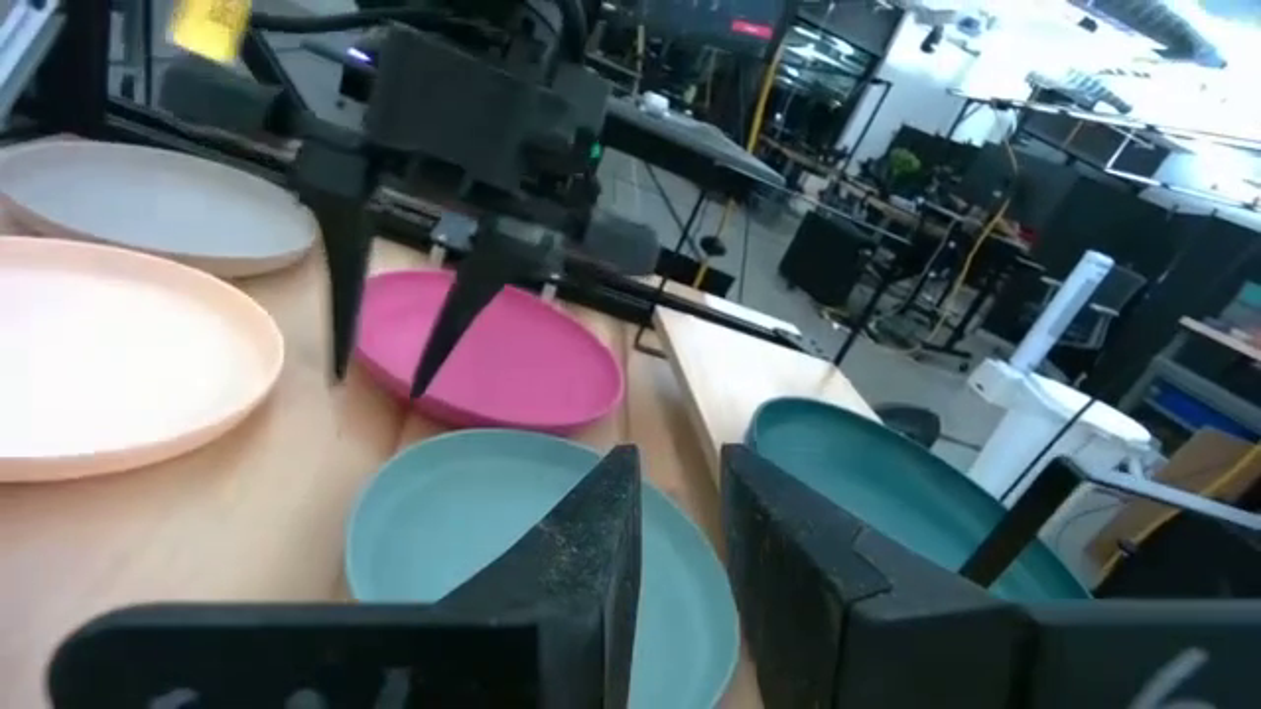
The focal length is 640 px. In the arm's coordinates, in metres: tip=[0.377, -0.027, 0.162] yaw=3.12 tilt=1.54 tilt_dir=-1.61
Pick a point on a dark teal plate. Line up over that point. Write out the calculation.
Dark teal plate: pixel (889, 473)
Spot straight below the gripper: below the image
Error right in the image ≈ 0.213 m
Error up in the image ≈ 0.265 m
Image right, in the arm's axes = (cos(yaw), sin(yaw)) = (cos(3.12), sin(3.12)) = (-1.000, 0.022)
Image up, in the arm's axes = (-sin(yaw), cos(yaw)) = (-0.022, -1.000)
Move = error right × image right + error up × image up = 0.213 × (-1.000, 0.022) + 0.265 × (-0.022, -1.000) = (-0.219, -0.260) m
Target = tip + move = (0.377, -0.027) + (-0.219, -0.260) = (0.158, -0.287) m
Length of the move = √((-0.219)² + (-0.260)²) = 0.340 m
Lined up before the move (within 0.02 m)? 0.340 ≥ 0.02, so no
